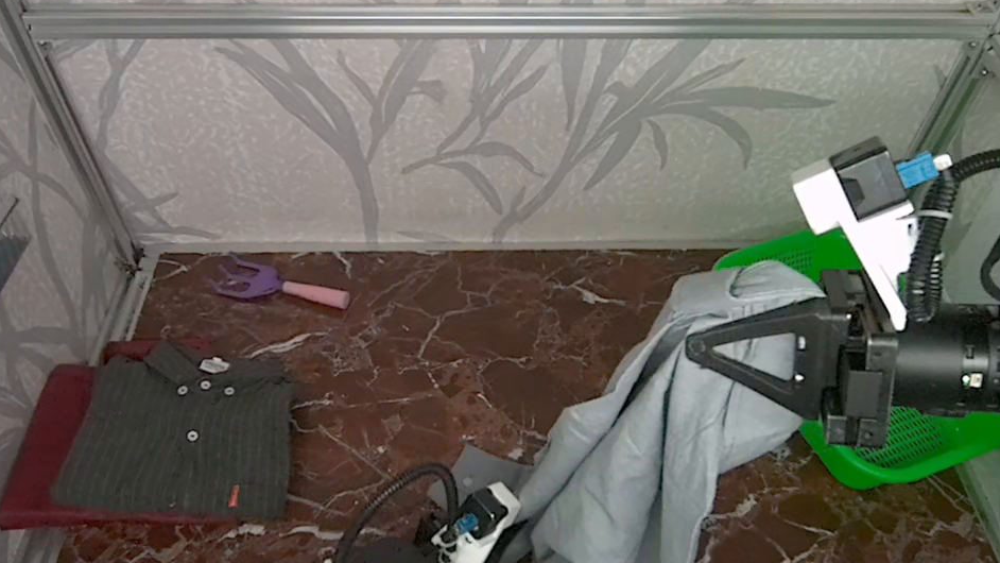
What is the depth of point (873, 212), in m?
0.391
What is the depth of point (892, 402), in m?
0.387
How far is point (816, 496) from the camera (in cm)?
98.1
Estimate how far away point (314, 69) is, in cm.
105.1
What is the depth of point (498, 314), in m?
1.172
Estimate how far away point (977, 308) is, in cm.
40.7
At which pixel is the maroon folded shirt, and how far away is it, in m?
(36, 463), 0.987 m
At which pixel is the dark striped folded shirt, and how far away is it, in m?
(168, 427), 0.959 m
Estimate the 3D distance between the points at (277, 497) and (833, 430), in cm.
69.0
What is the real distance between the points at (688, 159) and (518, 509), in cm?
69.1
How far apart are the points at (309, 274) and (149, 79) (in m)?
0.355
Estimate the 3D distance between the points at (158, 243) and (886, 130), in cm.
113.7
